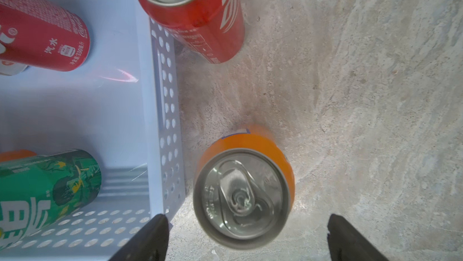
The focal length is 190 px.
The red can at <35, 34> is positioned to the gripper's left.
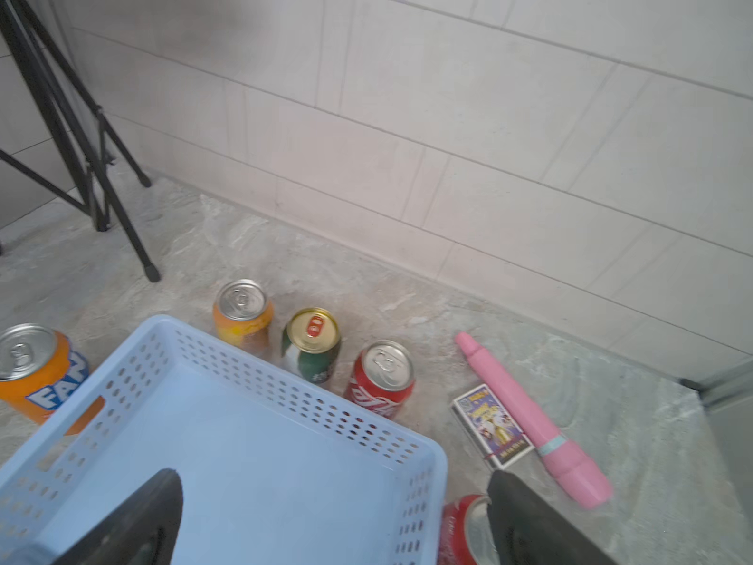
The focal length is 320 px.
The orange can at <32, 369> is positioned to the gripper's left.
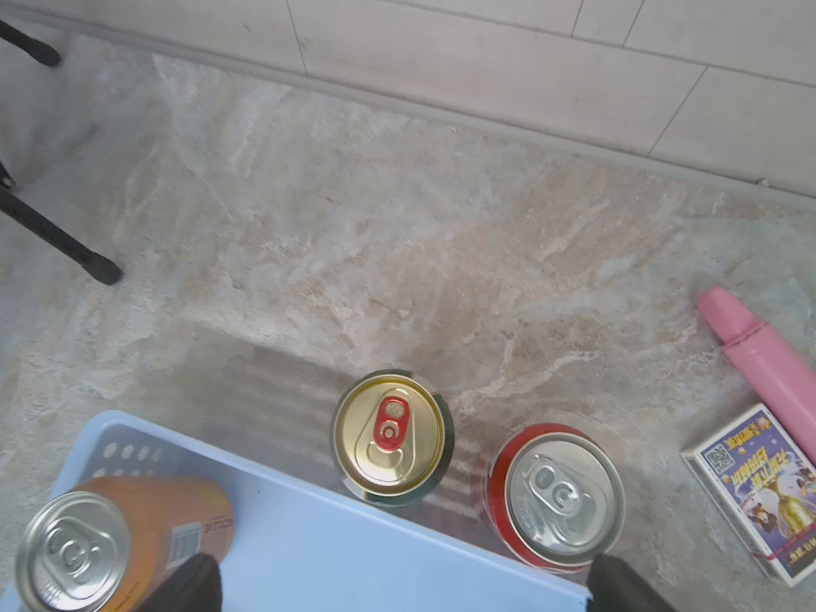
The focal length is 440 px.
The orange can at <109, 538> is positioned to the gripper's left.
